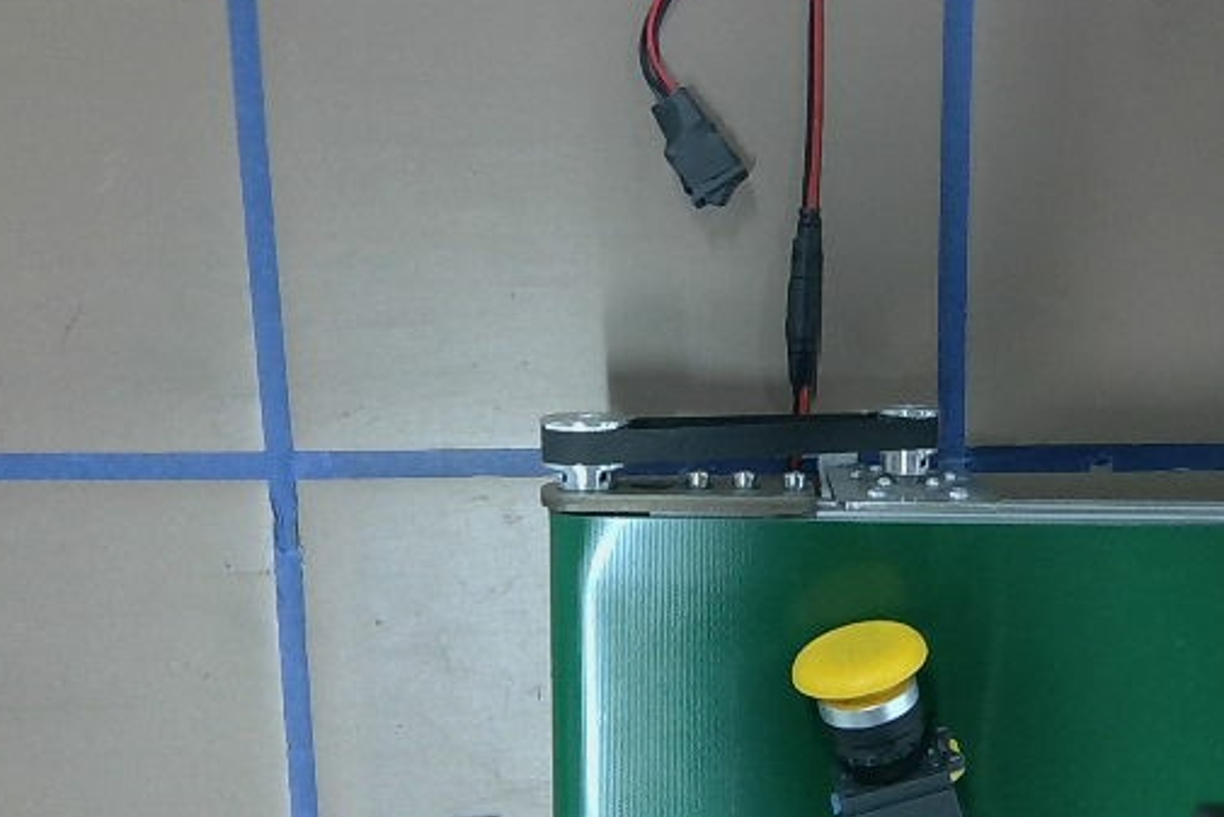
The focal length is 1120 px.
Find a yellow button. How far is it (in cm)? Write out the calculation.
Location: (859, 665)
Endpoints: (793, 664), (922, 664)
Size in pixels = 922 - 793 = 129 px
Actual size ≈ 3.7 cm
Distance from the camera = focal length * actual size / size in pixels = 1120 * 3.7 / 129 = 32.1 cm
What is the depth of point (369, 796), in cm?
41.8
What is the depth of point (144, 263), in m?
0.389
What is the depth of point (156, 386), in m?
0.396
